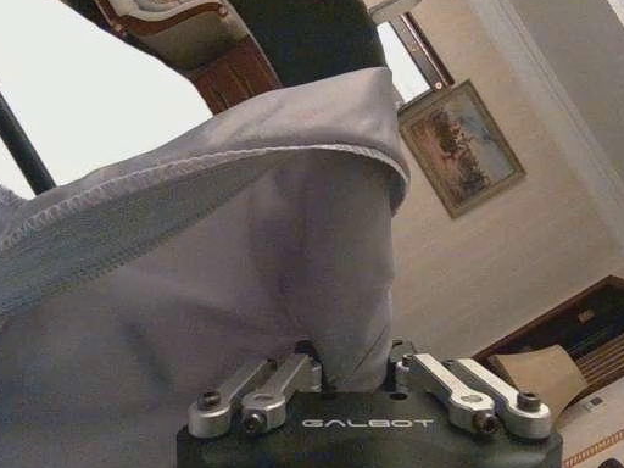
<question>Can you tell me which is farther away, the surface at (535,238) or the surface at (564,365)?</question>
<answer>surface at (535,238)</answer>
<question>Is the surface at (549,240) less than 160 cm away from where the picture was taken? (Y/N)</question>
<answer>N</answer>
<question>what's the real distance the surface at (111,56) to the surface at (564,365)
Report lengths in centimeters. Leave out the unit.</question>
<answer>220</answer>
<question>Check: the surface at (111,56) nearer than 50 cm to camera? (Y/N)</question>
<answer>N</answer>
